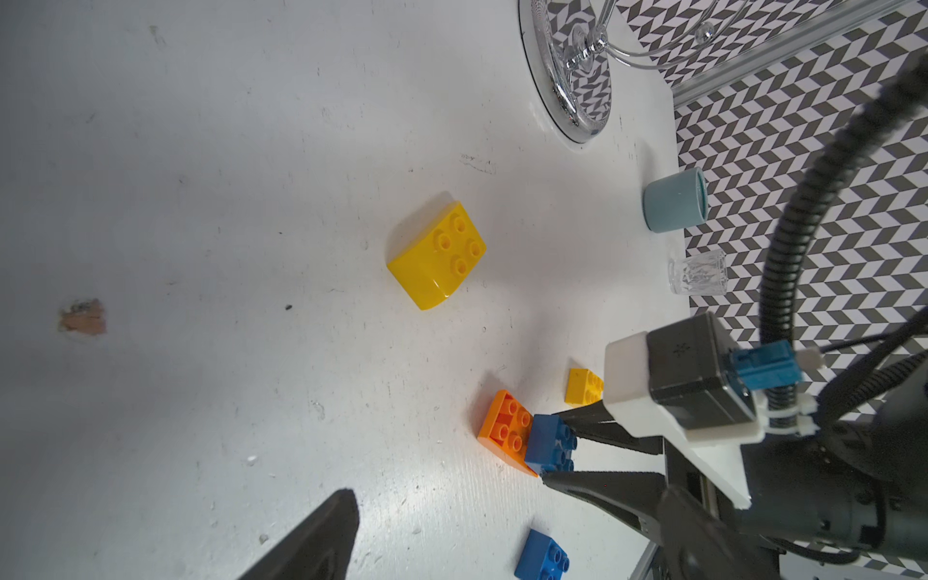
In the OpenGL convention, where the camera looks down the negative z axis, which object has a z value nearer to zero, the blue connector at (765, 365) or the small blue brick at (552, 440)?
the blue connector
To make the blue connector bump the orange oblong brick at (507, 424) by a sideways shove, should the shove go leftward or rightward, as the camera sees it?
leftward
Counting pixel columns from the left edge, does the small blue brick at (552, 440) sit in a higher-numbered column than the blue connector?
no
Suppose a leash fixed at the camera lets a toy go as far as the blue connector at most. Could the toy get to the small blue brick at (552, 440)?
no
